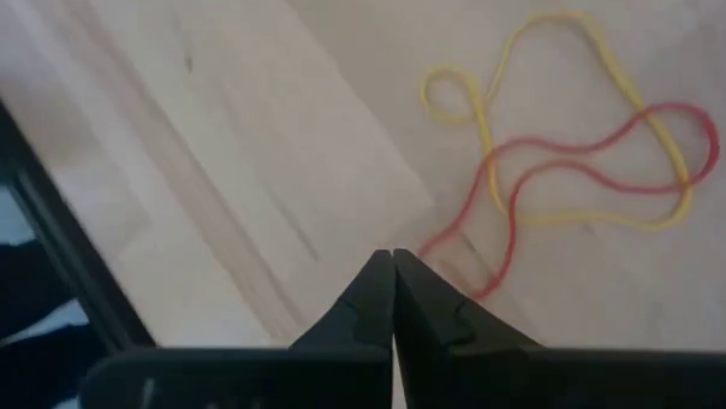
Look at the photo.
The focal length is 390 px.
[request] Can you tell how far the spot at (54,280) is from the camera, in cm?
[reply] I'd say 24.2 cm.
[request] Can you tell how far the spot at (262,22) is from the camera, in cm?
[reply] I'd say 20.2 cm.
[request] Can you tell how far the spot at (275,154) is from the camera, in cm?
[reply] I'd say 20.5 cm.
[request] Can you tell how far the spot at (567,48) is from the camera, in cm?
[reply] I'd say 17.1 cm.
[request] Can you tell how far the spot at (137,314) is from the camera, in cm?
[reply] I'd say 23.5 cm.
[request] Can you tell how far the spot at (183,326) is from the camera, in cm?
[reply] I'd say 22.6 cm.
